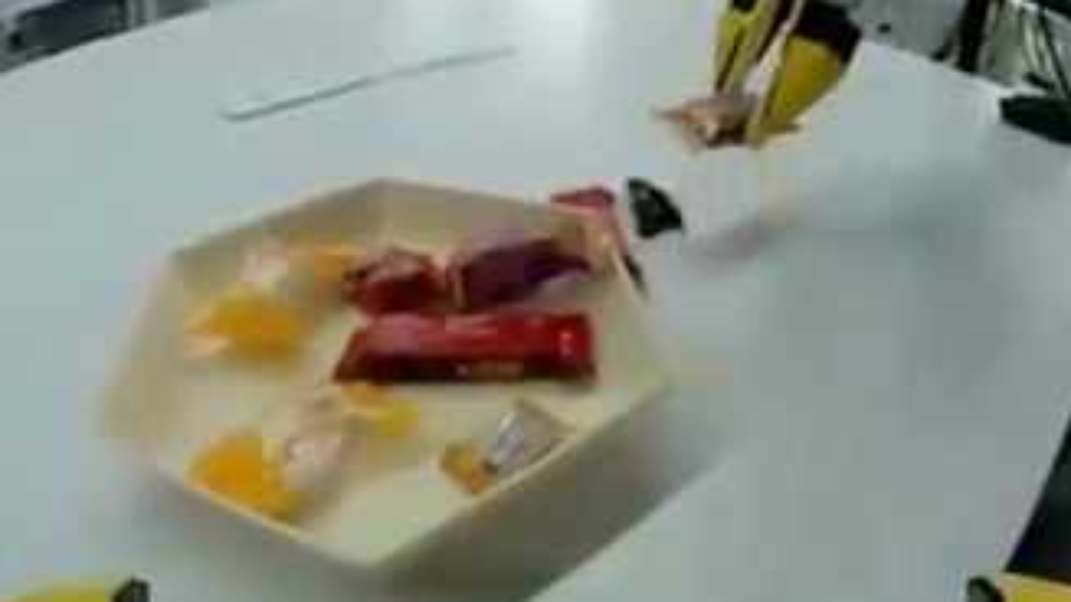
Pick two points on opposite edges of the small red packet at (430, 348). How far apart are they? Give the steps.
Physical size ~ 9.4 cm
Edge pixels: (344, 351), (590, 344)
Apparent size = sqrt((590 - 344)**2 + (351 - 344)**2) = 246 px
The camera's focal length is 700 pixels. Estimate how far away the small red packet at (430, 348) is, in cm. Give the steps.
Depth = focal length * physical size / apparent size = 700 * 9.4 / 246 = 26.7 cm
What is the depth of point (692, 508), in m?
0.221
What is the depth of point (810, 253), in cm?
35.7
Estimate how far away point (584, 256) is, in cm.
29.3
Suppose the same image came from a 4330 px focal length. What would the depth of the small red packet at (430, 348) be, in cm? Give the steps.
Depth = focal length * physical size / apparent size = 4330 * 9.4 / 246 = 165.5 cm
